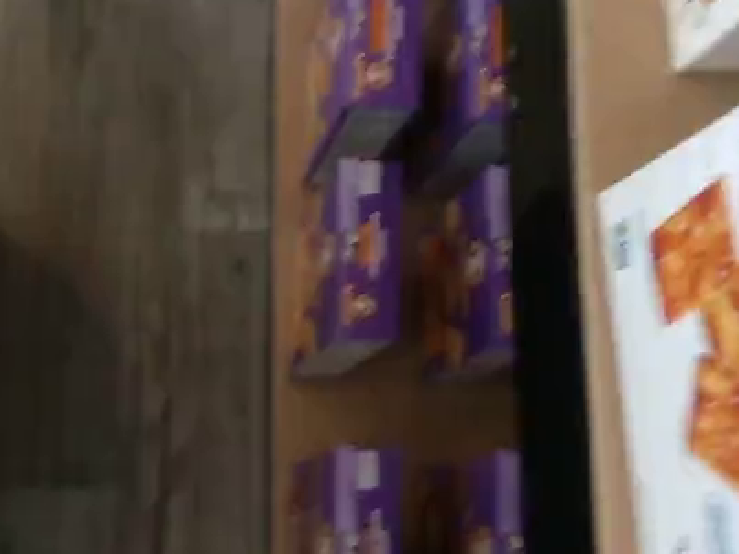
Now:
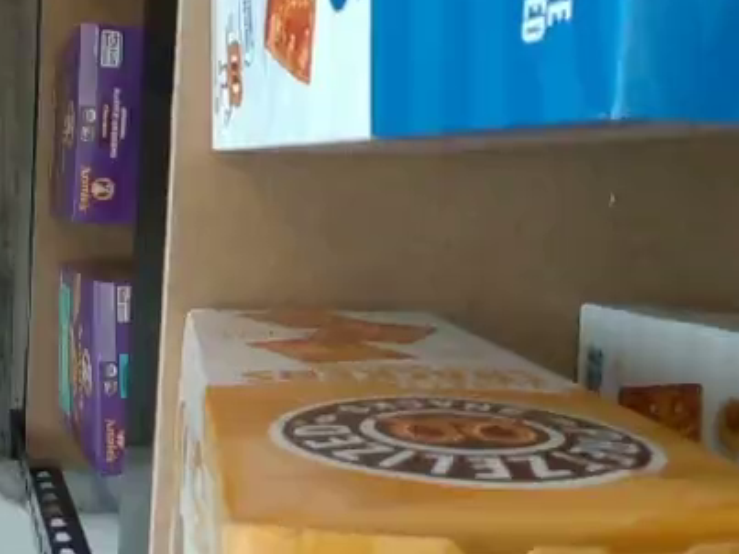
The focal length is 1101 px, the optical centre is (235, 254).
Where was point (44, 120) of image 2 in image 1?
[280, 534]
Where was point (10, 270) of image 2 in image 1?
out of view
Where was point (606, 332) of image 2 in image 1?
out of view
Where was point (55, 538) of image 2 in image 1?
out of view
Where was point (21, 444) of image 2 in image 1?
out of view
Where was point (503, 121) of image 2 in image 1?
out of view
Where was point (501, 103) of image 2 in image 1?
out of view
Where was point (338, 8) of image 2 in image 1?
out of view
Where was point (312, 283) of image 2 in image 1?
out of view
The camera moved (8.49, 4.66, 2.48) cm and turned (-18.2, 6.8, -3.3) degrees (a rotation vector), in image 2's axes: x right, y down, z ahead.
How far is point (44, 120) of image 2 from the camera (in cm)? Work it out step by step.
Same point in image 1: (280, 534)
Lens distortion: small
Without the rotation = (280, 534) rotated by (18.2, -6.8, 3.3) degrees = (143, 177)
Parallax in x = 143 − 44 = 99 px
Pixels from centre = 143 − 235 = -92 px
Depth = (focal length × move right − pixels from centre × move ahead) ÷ parallax = (1101 × 8.49 − (-92) × 2.48) ÷ 99 = (9347.49 − (-228.16)) ÷ 99 = 9575.65 ÷ 99 = 96.7 cm
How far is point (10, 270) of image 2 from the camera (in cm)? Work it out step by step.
Same point in image 1: out of view, so can't triangulate
Estimated depth ≈ 103.6 cm
